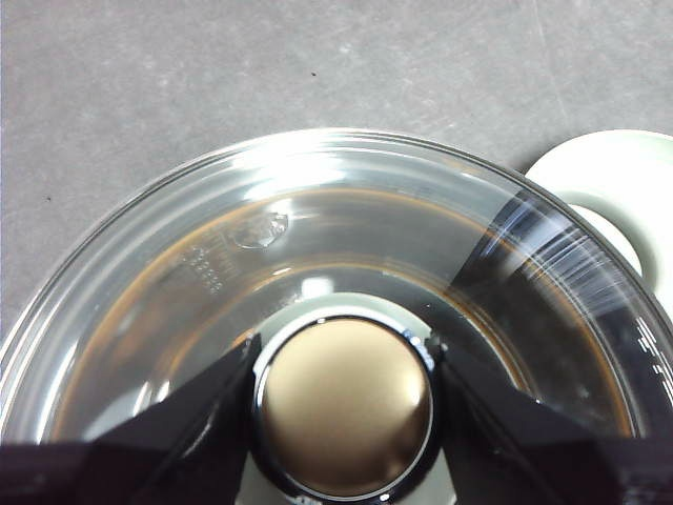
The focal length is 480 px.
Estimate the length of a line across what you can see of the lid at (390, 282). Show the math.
Actual span ≈ 22.4 cm
Endpoints: (45, 287), (638, 280)
Span in the image = √((638 - 45)² + (287 - 280)²) = 593 px
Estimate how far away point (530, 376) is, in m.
0.210
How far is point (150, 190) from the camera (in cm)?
19.5
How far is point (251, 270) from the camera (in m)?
0.215
